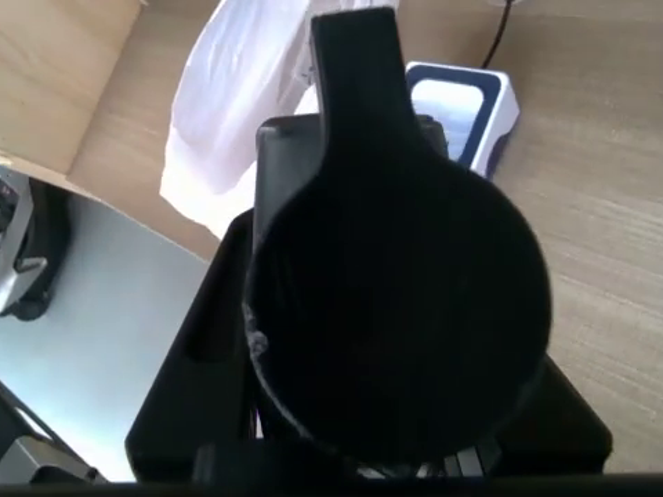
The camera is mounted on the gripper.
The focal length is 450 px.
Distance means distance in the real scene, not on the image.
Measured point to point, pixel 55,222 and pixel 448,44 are 62.4 inches apart.
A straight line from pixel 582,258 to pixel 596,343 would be 2.6 inches long.
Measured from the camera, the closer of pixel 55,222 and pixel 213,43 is pixel 213,43.
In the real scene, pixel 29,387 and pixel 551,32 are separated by 74.1 inches, point to point.
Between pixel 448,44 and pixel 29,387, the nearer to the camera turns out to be pixel 448,44.
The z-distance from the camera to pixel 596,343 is 13.8 inches.
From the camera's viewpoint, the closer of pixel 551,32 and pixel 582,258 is pixel 582,258.
